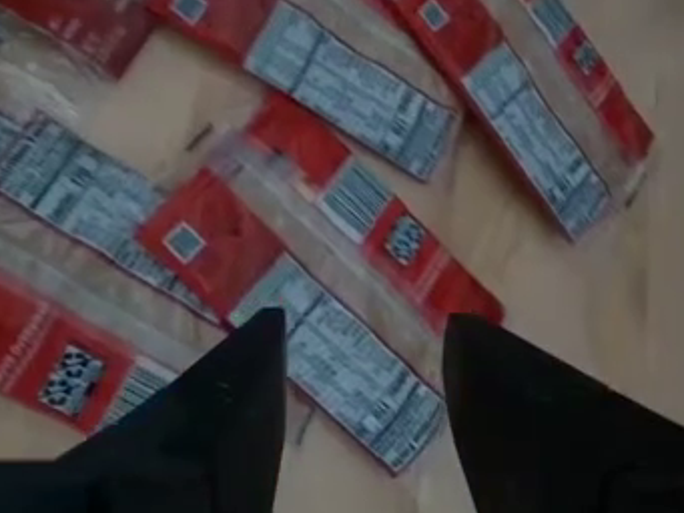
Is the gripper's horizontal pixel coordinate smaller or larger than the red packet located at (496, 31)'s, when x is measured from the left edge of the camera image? smaller
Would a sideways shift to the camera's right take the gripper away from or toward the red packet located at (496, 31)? toward
